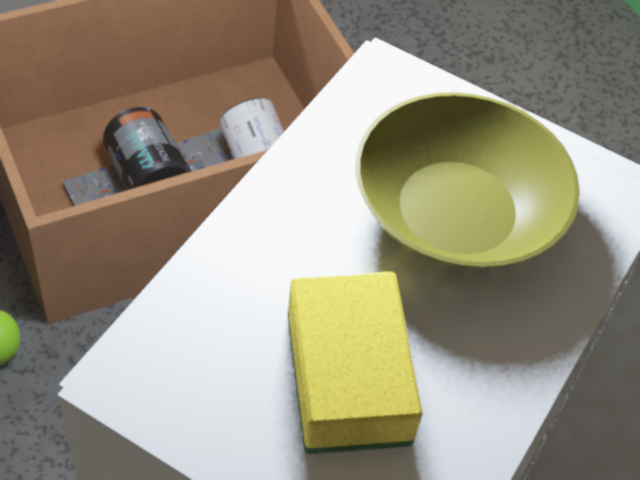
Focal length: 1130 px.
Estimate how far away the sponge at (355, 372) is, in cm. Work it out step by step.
Physical size ≈ 9.2 cm
Opposite edges: (343, 275), (365, 449)
Size in the image = √((365 - 343)² + (449 - 275)²) = 175 px
Distance = focal length · physical size / size in the image = 1130 · 9.2 / 175 = 59.4 cm
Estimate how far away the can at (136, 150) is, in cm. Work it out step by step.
Physical size ≈ 7.2 cm
Opposite edges: (113, 163), (170, 134)
Size in the image = √((170 - 113)² + (163 - 134)²) = 64 px
Distance = focal length · physical size / size in the image = 1130 · 7.2 / 64 = 127.1 cm
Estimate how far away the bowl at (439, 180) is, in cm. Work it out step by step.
Physical size ≈ 13.0 cm
Opposite edges: (356, 180), (578, 180)
Size in the image = 578 - 356 = 222 px
Distance = focal length · physical size / size in the image = 1130 · 13.0 / 222 = 66.2 cm
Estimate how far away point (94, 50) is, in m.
1.340
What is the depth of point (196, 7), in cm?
135.8
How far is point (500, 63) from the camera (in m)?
1.515
